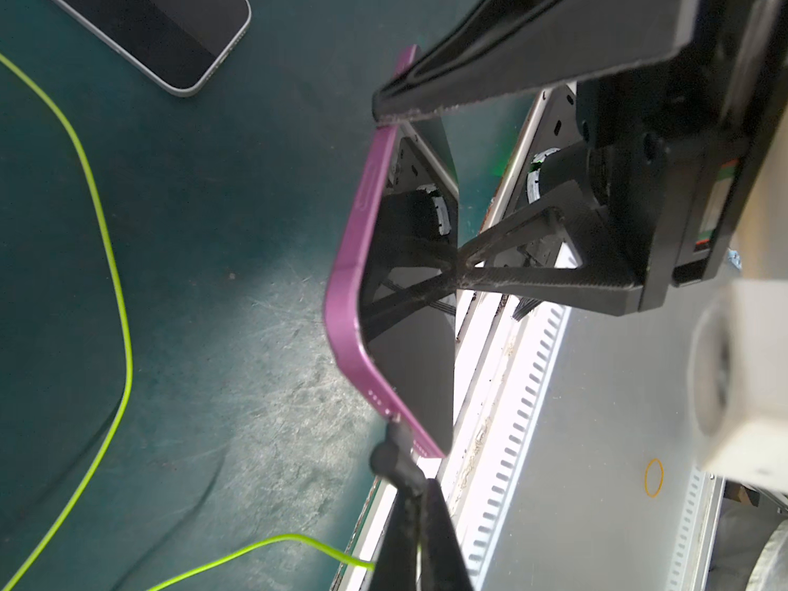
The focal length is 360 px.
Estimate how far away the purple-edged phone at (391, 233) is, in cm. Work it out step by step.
Physical span ≈ 8.6 cm
Edge pixels: (387, 418), (394, 126)
Span in the image = √((394 - 387)² + (418 - 126)²) = 292 px
Distance from the camera = focal length × physical span / span in the image = 360 × 8.6 / 292 = 10.6 cm
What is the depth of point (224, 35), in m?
0.206
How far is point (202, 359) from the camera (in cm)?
20.6
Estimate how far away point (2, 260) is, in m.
0.165
